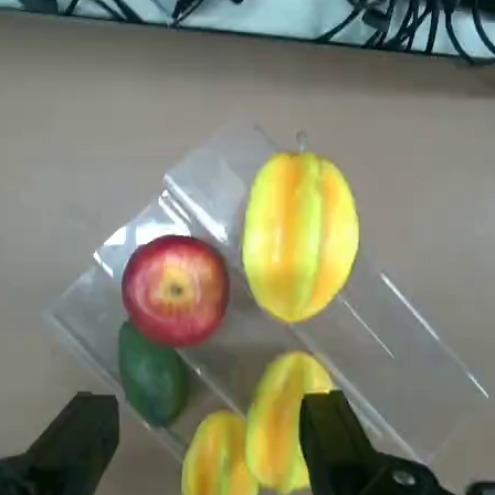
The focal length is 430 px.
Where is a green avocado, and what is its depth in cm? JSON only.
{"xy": [151, 372], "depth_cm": 35.6}
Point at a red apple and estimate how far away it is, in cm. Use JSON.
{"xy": [176, 291], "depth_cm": 28.1}
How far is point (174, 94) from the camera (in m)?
0.435
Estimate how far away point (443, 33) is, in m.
0.463
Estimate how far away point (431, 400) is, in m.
0.481
